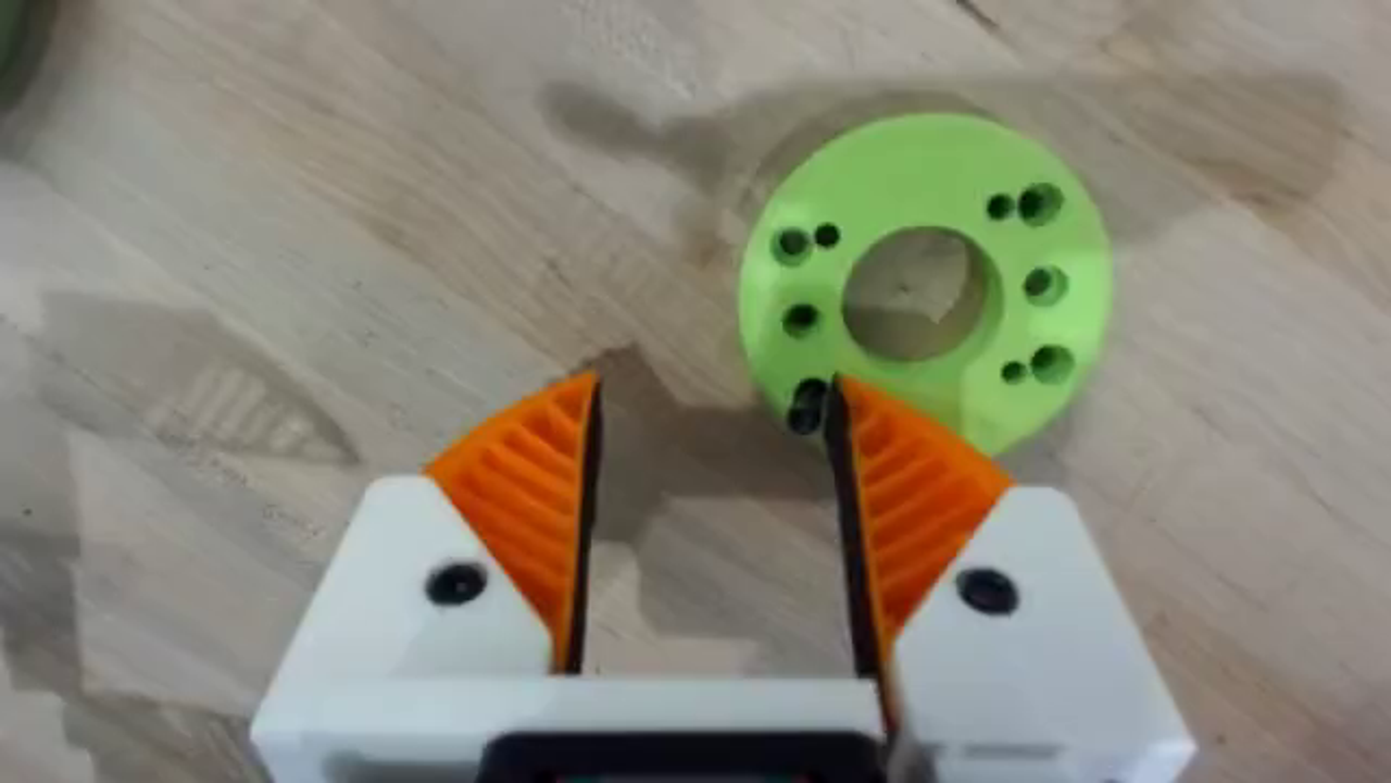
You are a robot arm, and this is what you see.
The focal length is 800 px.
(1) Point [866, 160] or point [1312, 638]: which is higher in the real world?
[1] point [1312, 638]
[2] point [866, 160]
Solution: [2]
